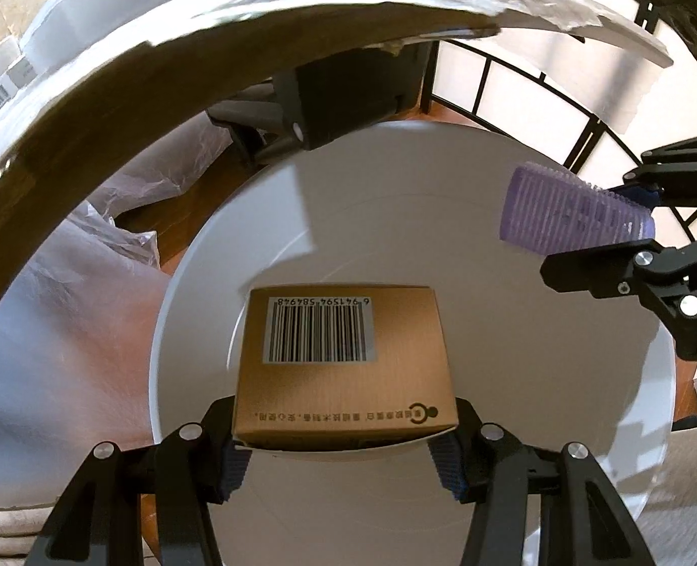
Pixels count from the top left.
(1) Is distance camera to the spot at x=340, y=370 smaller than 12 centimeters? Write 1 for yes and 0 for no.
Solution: 1
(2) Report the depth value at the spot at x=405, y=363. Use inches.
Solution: 3.2 inches or so.
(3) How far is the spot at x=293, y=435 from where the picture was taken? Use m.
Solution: The camera is 0.068 meters from the spot at x=293, y=435.
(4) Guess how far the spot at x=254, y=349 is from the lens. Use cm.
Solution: That's 8.0 centimeters.
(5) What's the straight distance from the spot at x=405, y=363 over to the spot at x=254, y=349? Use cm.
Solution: They're about 4.1 centimeters apart.
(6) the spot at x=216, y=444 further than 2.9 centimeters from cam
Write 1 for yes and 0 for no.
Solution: 1
